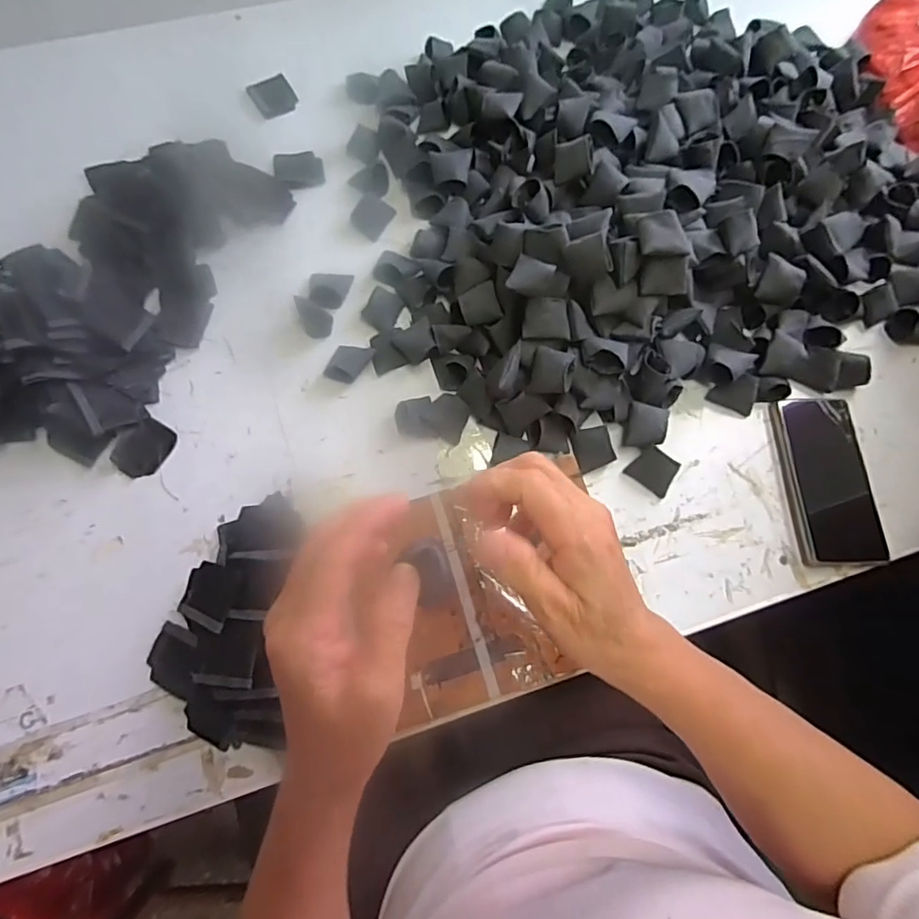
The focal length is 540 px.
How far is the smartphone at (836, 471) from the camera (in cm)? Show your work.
Edges: (806, 398), (847, 563)
Actual span across the view ~ 16.1 cm
Span in the image = sqrt((847 - 806)**2 + (563 - 398)**2) = 170 px
Distance from the camera = focal length * actual span / span in the image = 540 * 16.1 / 170 = 51.1 cm
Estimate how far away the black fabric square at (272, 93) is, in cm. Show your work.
Edges: (254, 105), (293, 89)
Actual span across the view ~ 4.9 cm
Span in the image = sqrt((293 - 254)**2 + (105 - 89)**2) = 42 px
Distance from the camera = focal length * actual span / span in the image = 540 * 4.9 / 42 = 63.0 cm
